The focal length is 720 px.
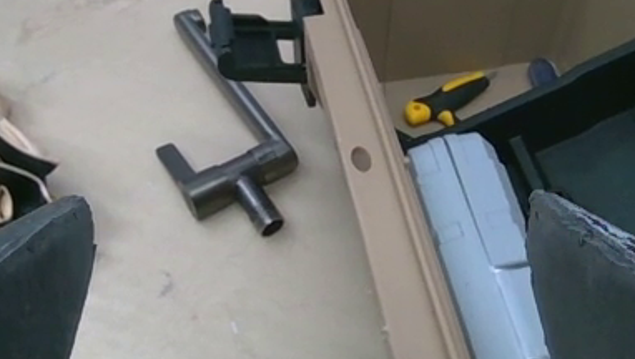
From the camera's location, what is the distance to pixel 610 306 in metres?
0.110

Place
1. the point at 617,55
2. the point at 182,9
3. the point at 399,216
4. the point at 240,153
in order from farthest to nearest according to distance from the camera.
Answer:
the point at 182,9, the point at 240,153, the point at 617,55, the point at 399,216

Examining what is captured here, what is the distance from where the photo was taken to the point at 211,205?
1.665ft

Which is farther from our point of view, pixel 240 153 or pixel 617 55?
pixel 240 153

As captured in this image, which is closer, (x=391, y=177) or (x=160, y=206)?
(x=391, y=177)

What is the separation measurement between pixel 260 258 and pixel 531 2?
0.907 ft

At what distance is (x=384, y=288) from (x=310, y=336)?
7.36 inches

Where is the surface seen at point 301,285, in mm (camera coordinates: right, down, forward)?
(-10, 68, 482)

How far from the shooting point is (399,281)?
285 mm

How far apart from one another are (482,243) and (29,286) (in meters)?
0.236

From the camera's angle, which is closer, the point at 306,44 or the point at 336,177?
the point at 306,44

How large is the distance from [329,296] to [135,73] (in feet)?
0.862

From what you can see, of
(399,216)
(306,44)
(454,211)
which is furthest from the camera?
(306,44)

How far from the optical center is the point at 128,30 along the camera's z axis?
0.636 meters

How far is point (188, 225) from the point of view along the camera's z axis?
511 millimetres

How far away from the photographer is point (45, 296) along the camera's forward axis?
4.91 inches

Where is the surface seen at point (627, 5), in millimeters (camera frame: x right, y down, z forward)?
(207, -116, 473)

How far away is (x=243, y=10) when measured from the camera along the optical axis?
2.143ft

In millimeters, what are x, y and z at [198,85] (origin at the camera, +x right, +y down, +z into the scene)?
(-98, -78, 593)

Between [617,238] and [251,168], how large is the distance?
16.07 inches

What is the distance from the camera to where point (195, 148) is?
1.812 ft

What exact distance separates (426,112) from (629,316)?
0.458 metres

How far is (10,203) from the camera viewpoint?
452mm
